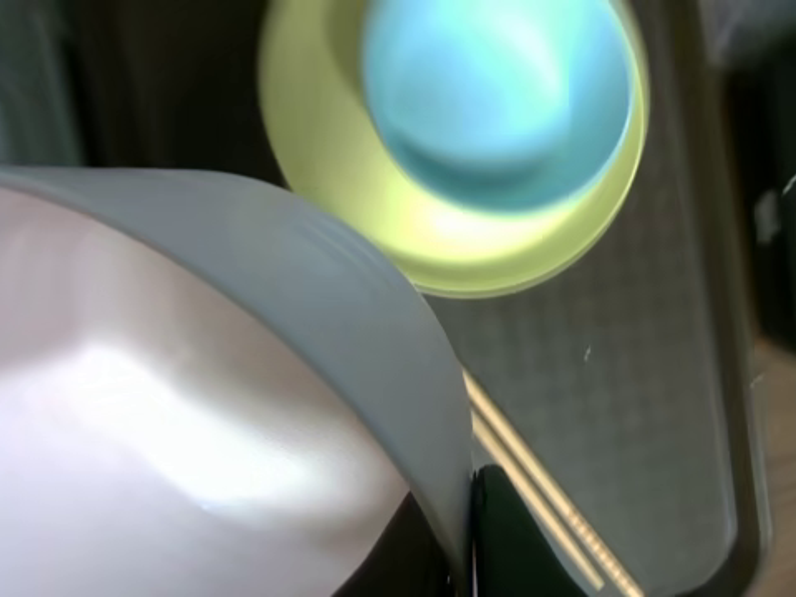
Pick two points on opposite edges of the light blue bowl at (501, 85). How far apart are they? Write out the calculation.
Real size ≈ 12.5 cm
Edge pixels: (368, 105), (630, 105)
Size in pixels = 630 - 368 = 262 px
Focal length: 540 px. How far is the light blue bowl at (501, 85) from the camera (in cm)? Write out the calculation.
Distance = focal length · real size / size in pixels = 540 · 12.5 / 262 = 25.8 cm
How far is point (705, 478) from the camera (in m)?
0.319
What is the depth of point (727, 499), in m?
0.323
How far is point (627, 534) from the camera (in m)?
0.310
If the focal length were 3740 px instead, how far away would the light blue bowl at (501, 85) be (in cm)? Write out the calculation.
Distance = focal length · real size / size in pixels = 3740 · 12.5 / 262 = 178.4 cm
